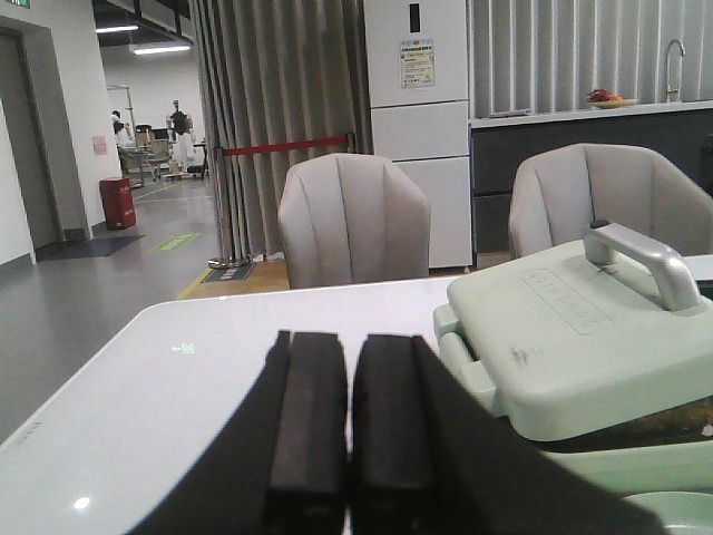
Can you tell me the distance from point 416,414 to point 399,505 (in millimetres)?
17

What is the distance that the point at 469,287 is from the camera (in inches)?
21.26

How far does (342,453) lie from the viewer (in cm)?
8.2

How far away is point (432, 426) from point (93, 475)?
0.487 m

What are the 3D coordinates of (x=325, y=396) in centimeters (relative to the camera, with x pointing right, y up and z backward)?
(-0.5, -2.6, -9.2)

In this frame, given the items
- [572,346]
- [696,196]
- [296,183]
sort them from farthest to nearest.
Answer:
[296,183] → [696,196] → [572,346]

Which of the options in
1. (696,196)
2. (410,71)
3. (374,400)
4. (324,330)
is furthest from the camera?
(410,71)

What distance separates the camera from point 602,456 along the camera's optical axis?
0.349 metres

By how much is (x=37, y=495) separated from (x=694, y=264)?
36.42 inches

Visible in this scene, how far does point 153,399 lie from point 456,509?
23.29 inches

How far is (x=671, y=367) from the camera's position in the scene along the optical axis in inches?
13.38

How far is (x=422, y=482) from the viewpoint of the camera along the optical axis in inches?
3.05

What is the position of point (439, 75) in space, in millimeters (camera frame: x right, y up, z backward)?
(477, 972, -3184)

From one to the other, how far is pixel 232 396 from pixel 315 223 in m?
1.166

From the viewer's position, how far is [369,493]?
0.076 metres

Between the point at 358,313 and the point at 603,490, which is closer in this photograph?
the point at 603,490

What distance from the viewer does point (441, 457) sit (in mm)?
76

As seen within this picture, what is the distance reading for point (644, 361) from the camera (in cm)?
34.6

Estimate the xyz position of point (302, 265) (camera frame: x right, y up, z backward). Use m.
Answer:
(-0.168, -0.071, -1.669)

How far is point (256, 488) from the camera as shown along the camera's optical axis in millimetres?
66

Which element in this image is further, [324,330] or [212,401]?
[324,330]

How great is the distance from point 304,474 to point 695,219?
1.433 meters

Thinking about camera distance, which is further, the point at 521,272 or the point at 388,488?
the point at 521,272
